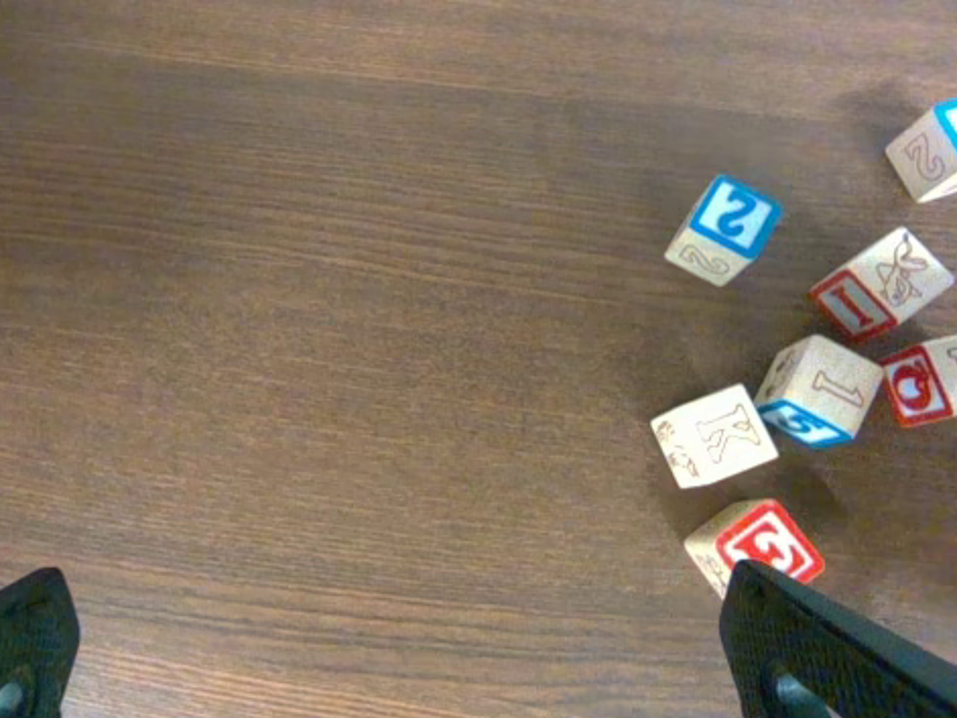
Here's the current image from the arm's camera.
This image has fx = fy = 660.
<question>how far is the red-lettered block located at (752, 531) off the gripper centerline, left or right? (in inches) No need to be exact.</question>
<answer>right 5 inches</answer>
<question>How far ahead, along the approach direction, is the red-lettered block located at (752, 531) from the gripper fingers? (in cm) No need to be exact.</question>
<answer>approx. 12 centimetres</answer>
